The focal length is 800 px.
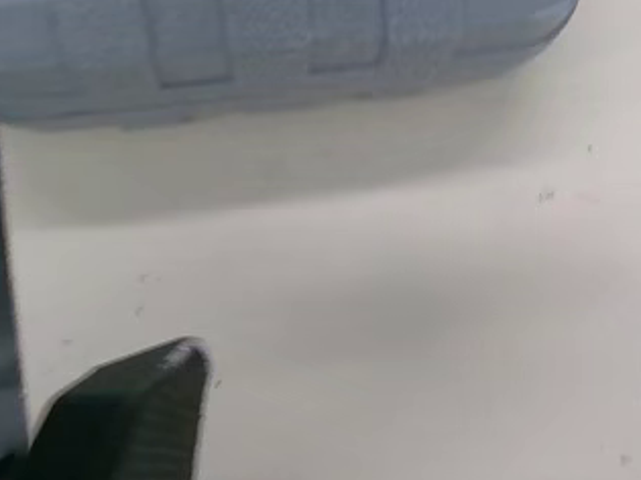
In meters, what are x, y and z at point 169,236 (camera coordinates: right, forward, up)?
(-0.031, 0.169, 0.000)

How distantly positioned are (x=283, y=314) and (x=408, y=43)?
0.204ft

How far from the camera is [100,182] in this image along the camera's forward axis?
169 millimetres

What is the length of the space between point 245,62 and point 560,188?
76mm

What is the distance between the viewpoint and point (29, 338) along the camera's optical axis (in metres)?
0.167

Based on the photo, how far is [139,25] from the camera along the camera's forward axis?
0.403ft

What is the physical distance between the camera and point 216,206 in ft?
0.555

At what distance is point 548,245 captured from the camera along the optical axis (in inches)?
6.63

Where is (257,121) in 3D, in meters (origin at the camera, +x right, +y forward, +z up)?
(-0.013, 0.170, 0.025)

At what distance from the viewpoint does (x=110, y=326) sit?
16.7 cm

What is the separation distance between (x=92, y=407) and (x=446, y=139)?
0.373ft

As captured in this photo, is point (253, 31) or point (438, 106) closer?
point (253, 31)

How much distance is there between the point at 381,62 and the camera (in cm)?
13.9

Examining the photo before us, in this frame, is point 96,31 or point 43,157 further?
point 43,157

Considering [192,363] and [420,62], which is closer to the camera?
[192,363]

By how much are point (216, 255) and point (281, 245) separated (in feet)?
0.045

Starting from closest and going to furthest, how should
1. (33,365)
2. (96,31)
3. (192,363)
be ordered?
(192,363) < (96,31) < (33,365)

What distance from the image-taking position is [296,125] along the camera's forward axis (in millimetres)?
170

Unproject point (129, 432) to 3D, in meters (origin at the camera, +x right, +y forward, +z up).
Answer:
(-0.017, 0.071, -0.017)

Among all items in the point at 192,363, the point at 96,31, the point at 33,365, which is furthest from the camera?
the point at 33,365

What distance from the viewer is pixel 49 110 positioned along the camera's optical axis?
0.467 ft

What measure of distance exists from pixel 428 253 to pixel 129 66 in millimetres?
72

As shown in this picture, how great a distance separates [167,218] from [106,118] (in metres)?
0.027
